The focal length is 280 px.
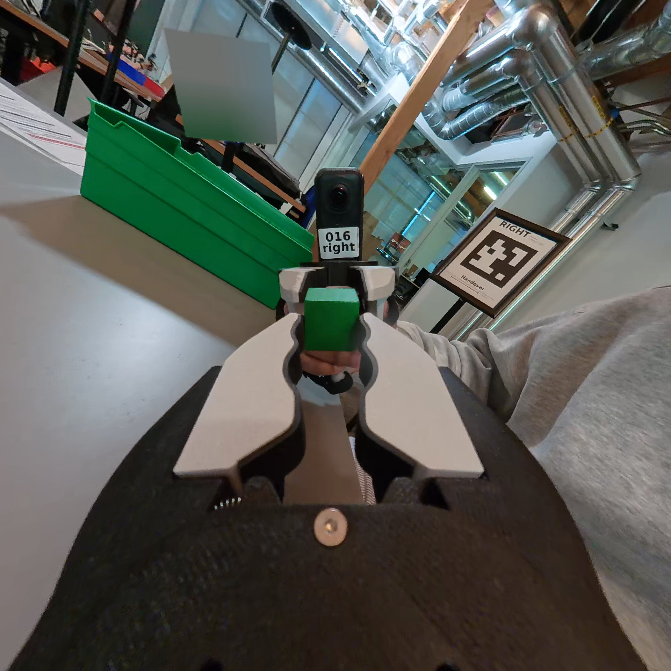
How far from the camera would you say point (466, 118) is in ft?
10.513

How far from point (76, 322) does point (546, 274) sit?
3287mm

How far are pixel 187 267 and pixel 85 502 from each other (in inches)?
11.53

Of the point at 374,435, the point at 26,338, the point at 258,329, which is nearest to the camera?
the point at 374,435

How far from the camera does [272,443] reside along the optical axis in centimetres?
6.9

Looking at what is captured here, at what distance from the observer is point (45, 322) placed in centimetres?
18.0

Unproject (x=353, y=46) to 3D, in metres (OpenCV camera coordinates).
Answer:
(0.265, -4.184, 4.073)

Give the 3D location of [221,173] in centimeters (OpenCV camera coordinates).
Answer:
(-20.2, -28.6, 49.8)

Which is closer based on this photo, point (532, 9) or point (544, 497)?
point (544, 497)

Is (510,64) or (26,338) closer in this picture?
(26,338)

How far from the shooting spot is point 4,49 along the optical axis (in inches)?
80.48

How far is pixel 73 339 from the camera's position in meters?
0.182

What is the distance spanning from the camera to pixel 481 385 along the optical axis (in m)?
0.391

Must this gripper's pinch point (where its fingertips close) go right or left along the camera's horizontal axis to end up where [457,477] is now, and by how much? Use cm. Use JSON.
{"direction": "right", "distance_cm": 2.8}

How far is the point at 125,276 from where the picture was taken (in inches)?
10.48

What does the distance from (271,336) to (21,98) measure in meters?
0.741

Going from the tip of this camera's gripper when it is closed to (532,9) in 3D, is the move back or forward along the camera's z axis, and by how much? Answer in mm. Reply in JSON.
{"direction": "forward", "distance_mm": 1606}

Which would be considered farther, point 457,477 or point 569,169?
point 569,169

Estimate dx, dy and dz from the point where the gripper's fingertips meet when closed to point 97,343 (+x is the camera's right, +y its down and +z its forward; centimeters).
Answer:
(-16.0, 1.5, 4.6)

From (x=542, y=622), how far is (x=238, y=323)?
1.060 ft

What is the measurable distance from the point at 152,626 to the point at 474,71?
11.370ft

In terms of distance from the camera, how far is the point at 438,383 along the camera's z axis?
0.086 m

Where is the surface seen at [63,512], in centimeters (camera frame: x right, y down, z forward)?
(-11.3, 7.3, 11.7)

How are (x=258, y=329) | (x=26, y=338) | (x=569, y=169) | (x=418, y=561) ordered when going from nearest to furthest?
(x=418, y=561)
(x=26, y=338)
(x=258, y=329)
(x=569, y=169)

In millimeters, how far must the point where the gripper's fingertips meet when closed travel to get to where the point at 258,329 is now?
217

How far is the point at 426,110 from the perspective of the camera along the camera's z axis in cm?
349.7

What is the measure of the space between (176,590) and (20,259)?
282 millimetres
